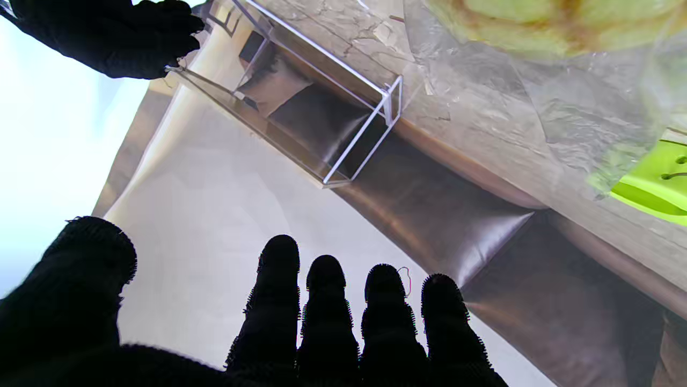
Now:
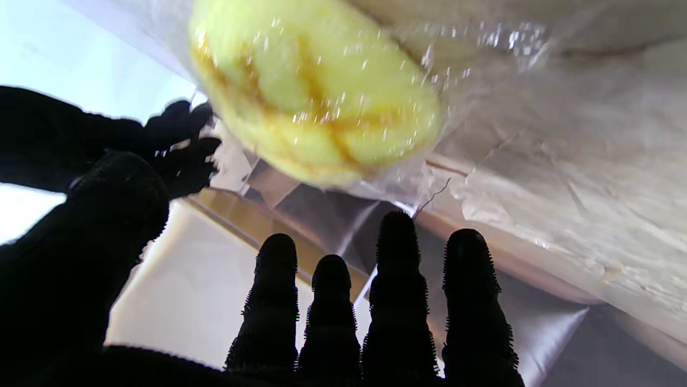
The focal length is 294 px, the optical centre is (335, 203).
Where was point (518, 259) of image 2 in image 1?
[483, 169]
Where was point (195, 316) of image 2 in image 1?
[190, 212]
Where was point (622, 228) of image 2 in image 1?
[518, 47]
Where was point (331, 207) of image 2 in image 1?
[322, 117]
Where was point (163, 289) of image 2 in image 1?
[161, 190]
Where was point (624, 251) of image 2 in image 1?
[529, 86]
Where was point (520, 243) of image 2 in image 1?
[480, 139]
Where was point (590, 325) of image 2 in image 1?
[531, 225]
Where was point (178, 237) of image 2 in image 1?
[175, 142]
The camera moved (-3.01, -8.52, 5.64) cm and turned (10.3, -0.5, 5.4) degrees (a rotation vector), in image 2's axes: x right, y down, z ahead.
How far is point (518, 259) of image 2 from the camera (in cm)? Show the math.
Same point in image 1: (483, 169)
Lens distortion: small
With the camera's turn undone = (483, 169) rotated by (-10.3, 0.5, -5.4) degrees = (484, 208)
Shift in y = 208 - 259 = -51 px
Pixels from centre = 208 - 203 = 5 px
Depth = (focal length * move down - pixels from centre * move ahead) / shift = (294 * (-8.52) - 5 * 5.64) / (-51) = (-2504.88 - 28.2) / (-51) = -2533.08 / (-51) = 49.7 cm
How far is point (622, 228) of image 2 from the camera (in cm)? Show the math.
Same point in image 1: (518, 47)
Lens distortion: small
With the camera's turn undone = (518, 47) rotated by (-10.3, 0.5, -5.4) degrees = (495, 94)
Shift in y = 94 - 228 = -134 px
Pixels from centre = 94 - 203 = -109 px
Depth = (focal length * move down - pixels from centre * move ahead) / shift = (294 * (-8.52) - (-109) * 5.64) / (-134) = (-2504.88 - (-614.76)) / (-134) = -1890.12 / (-134) = 14.1 cm
